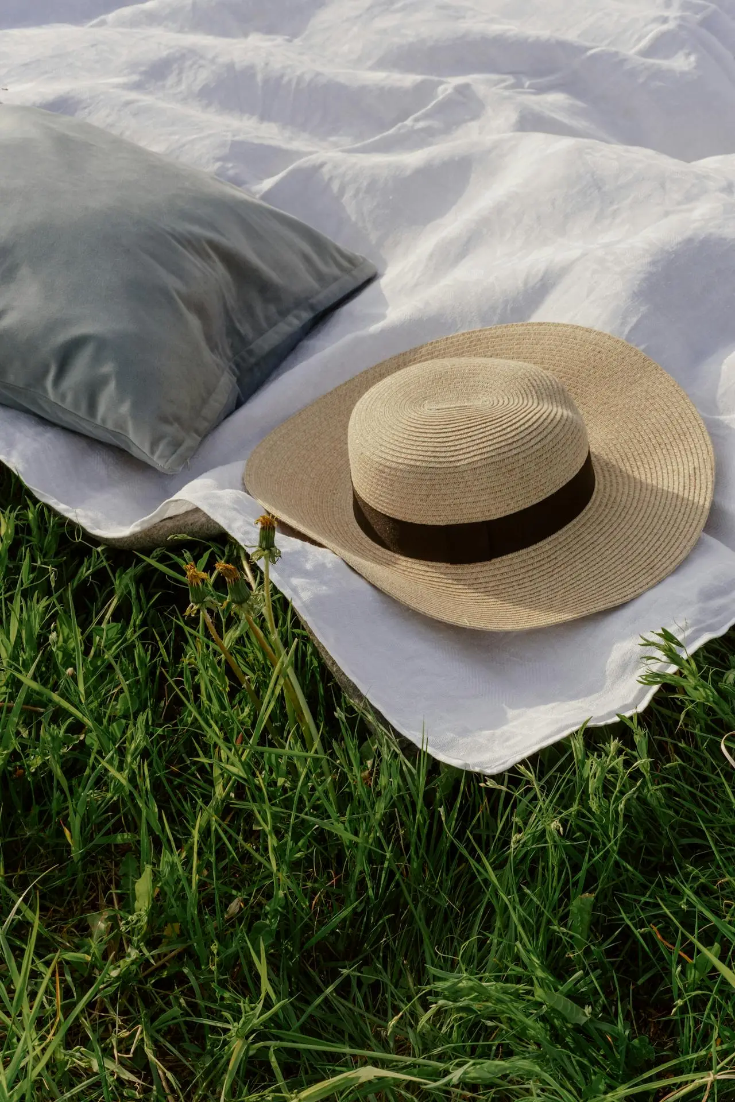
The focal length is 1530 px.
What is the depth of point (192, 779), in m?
1.118
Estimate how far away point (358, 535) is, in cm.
125.9
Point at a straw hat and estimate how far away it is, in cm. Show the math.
Location: (499, 474)
Edge pixels: (244, 477), (711, 474)
Size in the image = sqrt((711 - 244)^2 + (477 - 474)^2) = 467 px
Physical size: about 36.9 cm
Depth = focal length * physical size / size in the image = 1530 * 36.9 / 467 = 120.9 cm
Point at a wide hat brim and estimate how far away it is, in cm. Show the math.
Location: (572, 557)
Edge pixels: (258, 500), (711, 474)
Size in the image = sqrt((711 - 258)^2 + (500 - 474)^2) = 454 px
Physical size: about 36.9 cm
Depth = focal length * physical size / size in the image = 1530 * 36.9 / 454 = 124.4 cm
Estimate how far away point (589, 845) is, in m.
1.019
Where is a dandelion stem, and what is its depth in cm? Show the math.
Location: (292, 674)
Edge pixels: (266, 557), (329, 779)
Size in the image = sqrt((329 - 266)^2 + (779 - 557)^2) = 231 px
Physical size: about 16.6 cm
Depth = focal length * physical size / size in the image = 1530 * 16.6 / 231 = 109.9 cm
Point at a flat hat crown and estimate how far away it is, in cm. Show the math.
Location: (464, 441)
Edge pixels: (349, 454), (583, 427)
Size in the image = sqrt((583 - 349)^2 + (454 - 427)^2) = 236 px
Physical size: about 18.3 cm
Depth = focal length * physical size / size in the image = 1530 * 18.3 / 236 = 118.6 cm
